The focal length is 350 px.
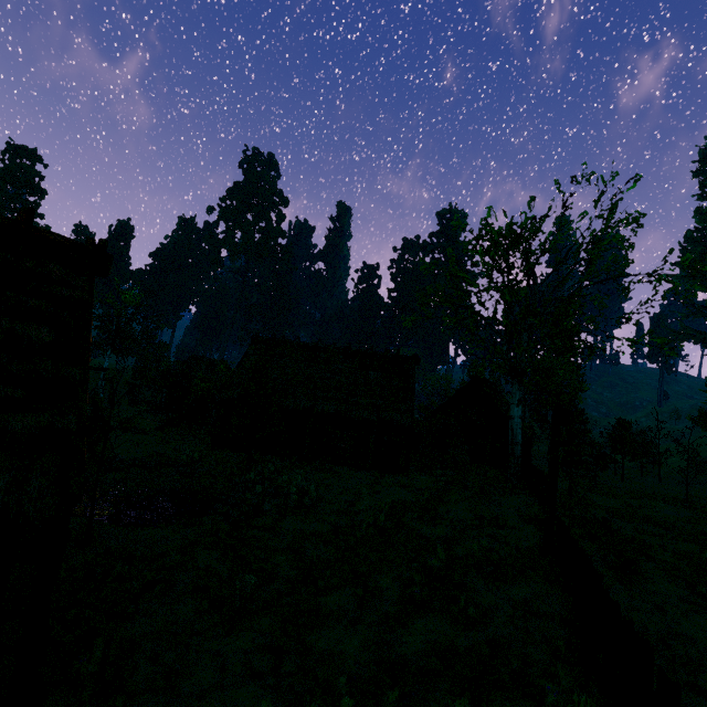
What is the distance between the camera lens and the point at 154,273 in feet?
231

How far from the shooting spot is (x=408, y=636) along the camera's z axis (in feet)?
21.2

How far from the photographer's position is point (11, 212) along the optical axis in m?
56.2

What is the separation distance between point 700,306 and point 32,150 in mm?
119267

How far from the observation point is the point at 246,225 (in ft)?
237

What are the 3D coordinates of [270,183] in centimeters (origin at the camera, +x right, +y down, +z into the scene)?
(-1848, -3757, 7831)

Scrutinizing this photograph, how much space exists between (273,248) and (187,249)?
20299 millimetres

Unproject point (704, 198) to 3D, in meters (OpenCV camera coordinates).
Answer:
(64.74, -28.65, 65.25)

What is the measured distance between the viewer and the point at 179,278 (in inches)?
3036

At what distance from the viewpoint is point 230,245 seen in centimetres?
6912

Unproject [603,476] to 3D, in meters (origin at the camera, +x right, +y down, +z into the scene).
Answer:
(26.21, 12.90, 37.03)

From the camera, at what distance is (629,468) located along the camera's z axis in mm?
50781

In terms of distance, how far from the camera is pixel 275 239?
7362cm

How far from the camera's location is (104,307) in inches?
2916
